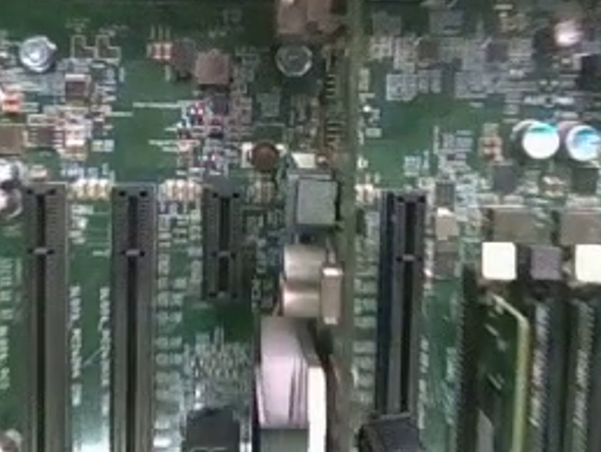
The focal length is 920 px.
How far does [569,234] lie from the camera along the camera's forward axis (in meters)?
0.21

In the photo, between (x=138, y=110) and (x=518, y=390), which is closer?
(x=518, y=390)

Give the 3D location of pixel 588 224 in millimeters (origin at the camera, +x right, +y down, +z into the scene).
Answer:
(65, 0, 212)

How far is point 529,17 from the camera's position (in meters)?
0.21

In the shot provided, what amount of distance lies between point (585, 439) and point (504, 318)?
47 mm

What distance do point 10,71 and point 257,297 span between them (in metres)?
0.08

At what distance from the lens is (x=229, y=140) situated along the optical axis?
210mm

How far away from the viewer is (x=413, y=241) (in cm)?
21.0

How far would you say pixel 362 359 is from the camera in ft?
0.71

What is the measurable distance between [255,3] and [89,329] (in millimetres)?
84

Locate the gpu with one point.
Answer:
[297,413]

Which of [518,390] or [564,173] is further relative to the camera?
[564,173]

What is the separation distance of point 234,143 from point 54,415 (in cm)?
7.6

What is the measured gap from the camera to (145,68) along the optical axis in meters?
0.21

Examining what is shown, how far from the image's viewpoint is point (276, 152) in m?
0.21

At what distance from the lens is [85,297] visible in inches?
8.32

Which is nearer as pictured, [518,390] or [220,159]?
[518,390]

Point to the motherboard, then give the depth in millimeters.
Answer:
[138,110], 208 millimeters

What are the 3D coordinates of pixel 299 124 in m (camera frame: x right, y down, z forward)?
(0.000, -0.023, 0.211)
